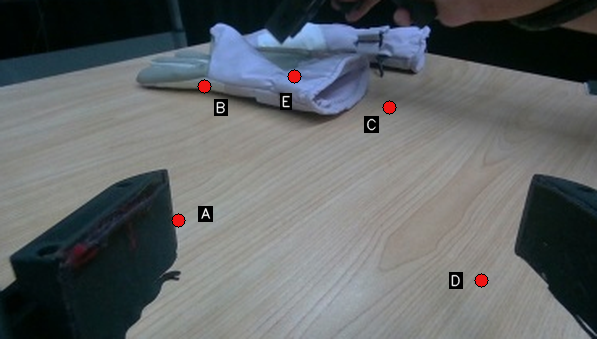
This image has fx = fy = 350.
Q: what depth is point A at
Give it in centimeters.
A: 20.4
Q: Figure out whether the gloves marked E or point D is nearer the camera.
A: point D
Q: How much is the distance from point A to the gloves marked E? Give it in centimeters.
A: 17.7
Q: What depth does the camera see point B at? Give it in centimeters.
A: 37.3
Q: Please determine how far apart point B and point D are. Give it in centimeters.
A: 31.5
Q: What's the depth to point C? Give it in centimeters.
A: 33.2
